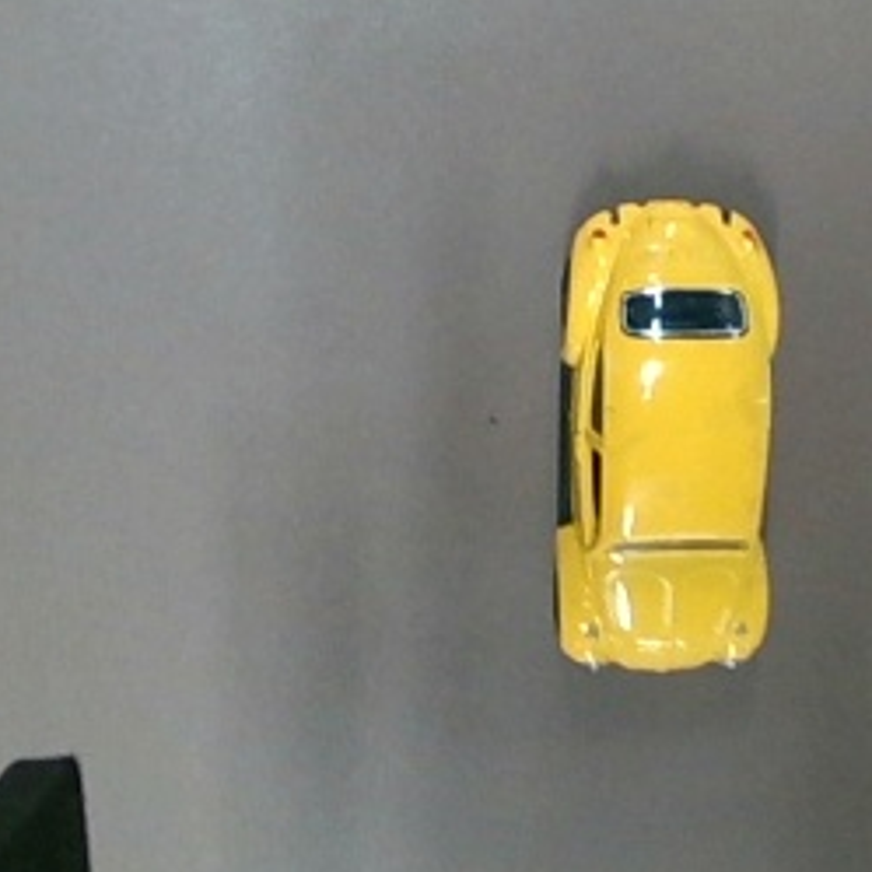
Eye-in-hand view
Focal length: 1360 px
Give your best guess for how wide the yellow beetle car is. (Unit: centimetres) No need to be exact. Looks like 5 centimeters.
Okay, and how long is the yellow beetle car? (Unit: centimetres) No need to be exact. Roughly 11 centimeters.
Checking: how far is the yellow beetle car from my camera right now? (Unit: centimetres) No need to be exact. The depth is 29 centimeters.
